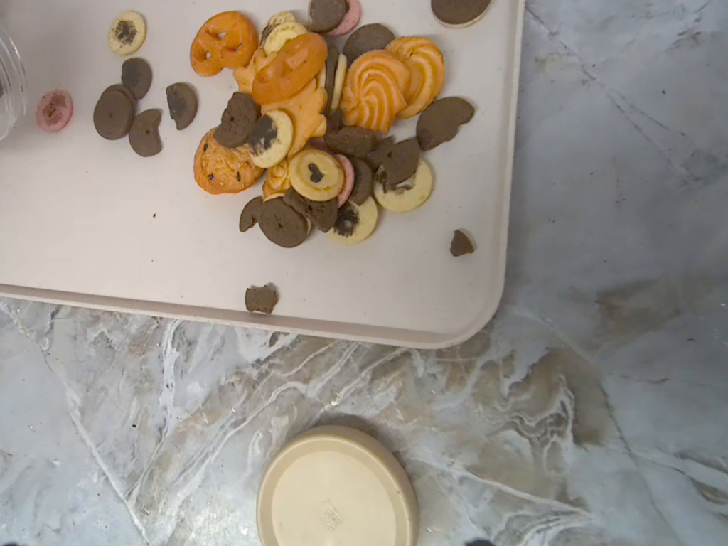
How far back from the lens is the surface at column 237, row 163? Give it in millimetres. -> Looks like 274 millimetres.
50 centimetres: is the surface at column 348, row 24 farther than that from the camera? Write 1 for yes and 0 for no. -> 0
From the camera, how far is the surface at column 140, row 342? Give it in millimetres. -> I'd say 287 millimetres.
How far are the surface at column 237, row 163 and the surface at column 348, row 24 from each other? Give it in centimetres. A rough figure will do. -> Straight line: 10 centimetres.
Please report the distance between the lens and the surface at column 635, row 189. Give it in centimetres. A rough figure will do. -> 27 centimetres from the camera.
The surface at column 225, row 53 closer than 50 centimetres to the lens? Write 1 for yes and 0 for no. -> 1
